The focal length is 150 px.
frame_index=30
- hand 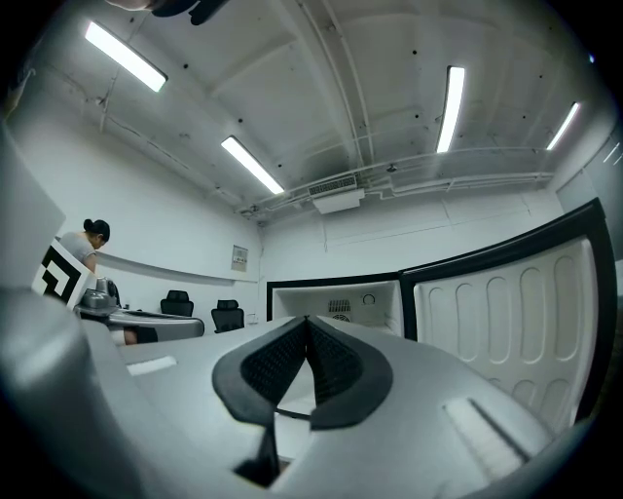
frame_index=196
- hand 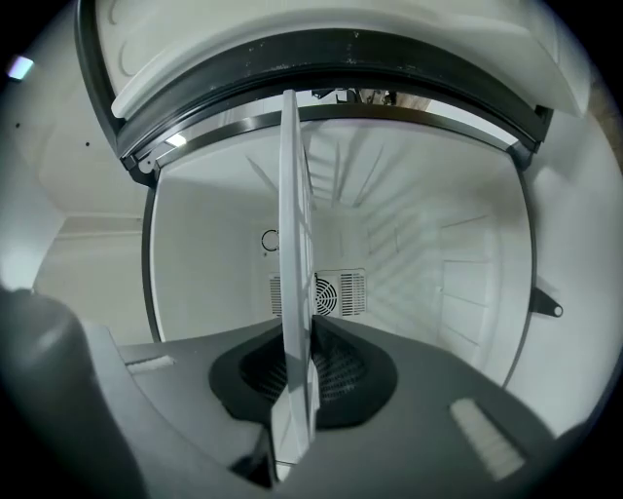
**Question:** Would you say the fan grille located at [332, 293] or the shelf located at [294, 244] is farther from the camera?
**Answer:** the fan grille

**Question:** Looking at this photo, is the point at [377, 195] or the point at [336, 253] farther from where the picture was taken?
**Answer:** the point at [336, 253]

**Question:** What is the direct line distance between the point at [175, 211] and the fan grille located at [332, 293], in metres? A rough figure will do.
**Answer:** 0.3 meters

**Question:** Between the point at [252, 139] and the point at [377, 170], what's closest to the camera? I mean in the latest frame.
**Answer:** the point at [252, 139]

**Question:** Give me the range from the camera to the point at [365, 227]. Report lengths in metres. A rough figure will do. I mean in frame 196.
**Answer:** 0.3 meters

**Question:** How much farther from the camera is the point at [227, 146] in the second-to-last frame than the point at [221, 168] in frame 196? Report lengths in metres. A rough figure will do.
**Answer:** 1.3 meters

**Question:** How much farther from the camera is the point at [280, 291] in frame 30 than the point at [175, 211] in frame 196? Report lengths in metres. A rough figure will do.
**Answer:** 0.3 meters

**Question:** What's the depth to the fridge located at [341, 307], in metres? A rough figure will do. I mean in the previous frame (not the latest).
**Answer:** 0.6 meters

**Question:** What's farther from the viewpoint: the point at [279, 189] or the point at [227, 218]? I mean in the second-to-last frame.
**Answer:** the point at [227, 218]

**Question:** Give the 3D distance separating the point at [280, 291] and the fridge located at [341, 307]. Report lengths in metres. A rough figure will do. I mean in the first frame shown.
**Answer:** 0.3 meters

